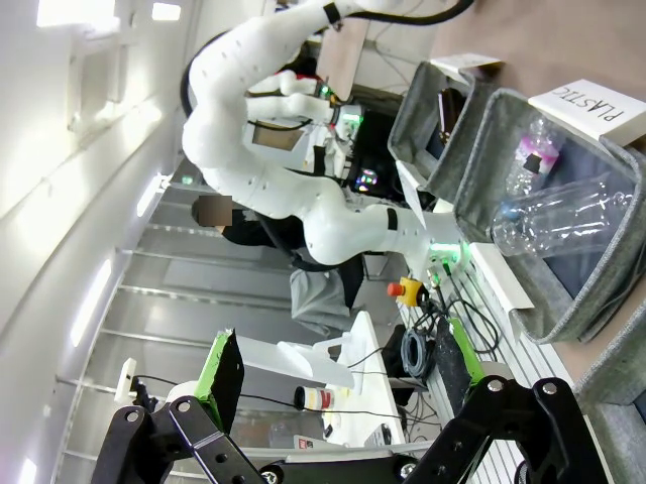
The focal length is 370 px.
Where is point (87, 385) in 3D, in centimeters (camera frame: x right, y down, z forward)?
(-195.7, 111.7, 238.4)

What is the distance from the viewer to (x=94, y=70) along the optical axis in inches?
77.57

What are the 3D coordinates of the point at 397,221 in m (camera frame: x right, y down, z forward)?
(0.154, -0.060, 0.802)

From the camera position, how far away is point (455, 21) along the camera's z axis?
2.323 feet

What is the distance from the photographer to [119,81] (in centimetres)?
237.9

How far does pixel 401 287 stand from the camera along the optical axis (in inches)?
39.81

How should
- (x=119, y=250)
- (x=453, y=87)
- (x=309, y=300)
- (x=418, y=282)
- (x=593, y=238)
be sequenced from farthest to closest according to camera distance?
1. (x=119, y=250)
2. (x=309, y=300)
3. (x=418, y=282)
4. (x=453, y=87)
5. (x=593, y=238)

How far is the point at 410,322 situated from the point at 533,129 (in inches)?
27.35

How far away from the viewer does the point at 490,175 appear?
19.34 inches

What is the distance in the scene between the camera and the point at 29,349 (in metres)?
1.75

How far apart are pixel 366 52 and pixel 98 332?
2.91 metres

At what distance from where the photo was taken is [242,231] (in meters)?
2.35

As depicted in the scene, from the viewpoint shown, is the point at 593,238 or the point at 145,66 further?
the point at 145,66

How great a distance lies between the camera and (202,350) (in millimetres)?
2982

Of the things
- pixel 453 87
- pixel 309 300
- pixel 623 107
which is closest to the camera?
pixel 623 107

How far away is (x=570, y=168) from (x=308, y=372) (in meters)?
0.81

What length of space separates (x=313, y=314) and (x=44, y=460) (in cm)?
232.9

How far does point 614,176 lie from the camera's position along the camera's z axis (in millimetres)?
307

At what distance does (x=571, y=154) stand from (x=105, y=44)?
281.0 centimetres

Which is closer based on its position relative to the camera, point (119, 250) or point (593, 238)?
point (593, 238)

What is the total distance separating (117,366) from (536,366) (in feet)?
10.22

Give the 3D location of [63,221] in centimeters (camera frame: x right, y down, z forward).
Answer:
(-180.6, -18.6, 203.9)

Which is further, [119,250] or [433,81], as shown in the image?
[119,250]
